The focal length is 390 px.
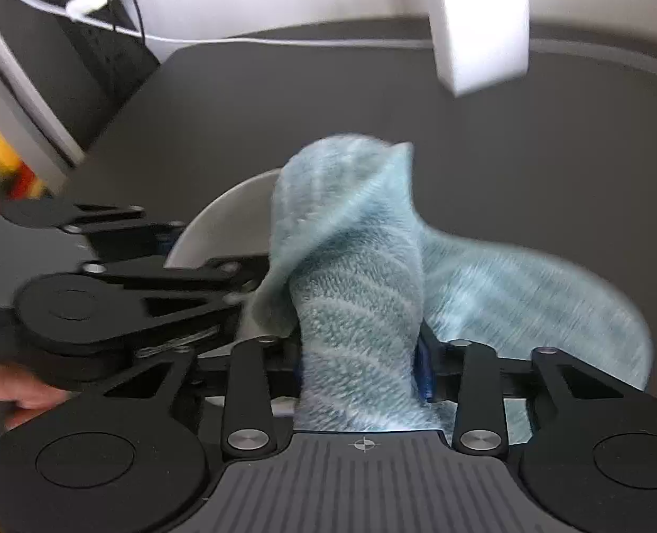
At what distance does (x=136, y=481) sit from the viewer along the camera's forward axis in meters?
0.050

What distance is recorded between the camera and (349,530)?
0.043 metres

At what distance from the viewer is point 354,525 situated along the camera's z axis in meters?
0.044

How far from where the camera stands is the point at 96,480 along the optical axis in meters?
0.049
